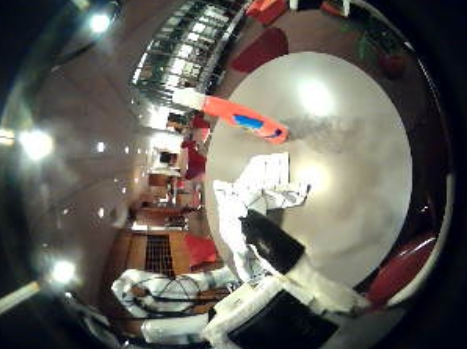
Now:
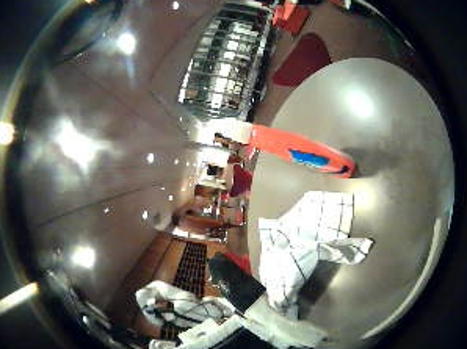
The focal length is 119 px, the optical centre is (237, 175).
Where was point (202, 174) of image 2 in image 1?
[155, 162]
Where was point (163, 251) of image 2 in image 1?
[127, 249]
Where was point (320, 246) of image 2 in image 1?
[265, 192]
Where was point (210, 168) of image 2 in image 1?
[163, 155]
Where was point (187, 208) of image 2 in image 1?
[142, 201]
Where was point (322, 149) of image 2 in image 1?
[261, 116]
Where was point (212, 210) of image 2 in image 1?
[168, 199]
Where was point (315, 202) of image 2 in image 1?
[259, 163]
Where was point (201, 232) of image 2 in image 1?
[160, 223]
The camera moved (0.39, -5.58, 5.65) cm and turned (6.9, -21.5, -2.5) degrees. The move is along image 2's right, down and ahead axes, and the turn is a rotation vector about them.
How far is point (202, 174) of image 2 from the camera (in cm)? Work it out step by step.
Same point in image 1: (155, 162)
Lens distortion: too large to triangulate
Depth by eye ≈ 666.9 cm
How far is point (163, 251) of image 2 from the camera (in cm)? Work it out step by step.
Same point in image 1: (127, 249)
Lens distortion: too large to triangulate
Depth by eye ≈ 320.4 cm
